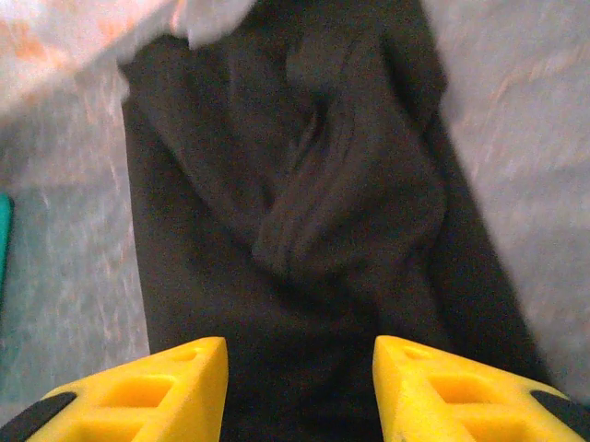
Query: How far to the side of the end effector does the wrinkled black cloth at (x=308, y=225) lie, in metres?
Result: Right: 0.003m
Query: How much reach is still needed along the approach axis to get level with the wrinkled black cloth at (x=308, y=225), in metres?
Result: 0.034m
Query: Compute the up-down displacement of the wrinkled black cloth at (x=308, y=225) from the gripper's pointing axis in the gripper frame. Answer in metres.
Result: Up: 0.020m
